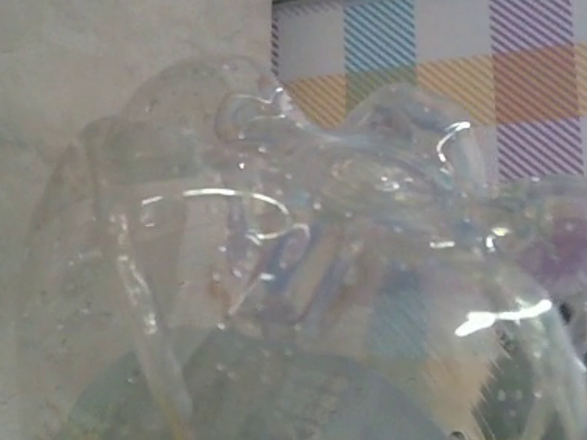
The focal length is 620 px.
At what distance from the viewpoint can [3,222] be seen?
11.11 inches

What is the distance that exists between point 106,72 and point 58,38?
0.047m

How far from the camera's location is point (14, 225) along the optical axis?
289mm

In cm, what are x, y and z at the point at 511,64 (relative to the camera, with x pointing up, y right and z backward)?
(18.0, 25.3, -73.5)

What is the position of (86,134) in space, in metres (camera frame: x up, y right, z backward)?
(0.047, -0.115, -0.336)

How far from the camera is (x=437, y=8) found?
770mm

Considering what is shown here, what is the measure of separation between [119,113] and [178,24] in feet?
0.438

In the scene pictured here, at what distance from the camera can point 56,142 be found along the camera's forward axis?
0.326 metres

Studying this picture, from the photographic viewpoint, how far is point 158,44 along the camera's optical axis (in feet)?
1.471

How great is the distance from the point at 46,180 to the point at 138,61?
5.42 inches

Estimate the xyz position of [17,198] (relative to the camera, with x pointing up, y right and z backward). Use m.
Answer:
(0.010, -0.135, -0.293)

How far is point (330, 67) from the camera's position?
0.794m

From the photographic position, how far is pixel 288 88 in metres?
0.804

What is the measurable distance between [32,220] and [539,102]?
603 mm

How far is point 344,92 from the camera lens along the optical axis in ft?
2.570

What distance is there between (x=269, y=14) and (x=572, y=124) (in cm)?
36.7

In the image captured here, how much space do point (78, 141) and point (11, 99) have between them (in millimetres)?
44

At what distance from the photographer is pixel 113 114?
0.383 metres
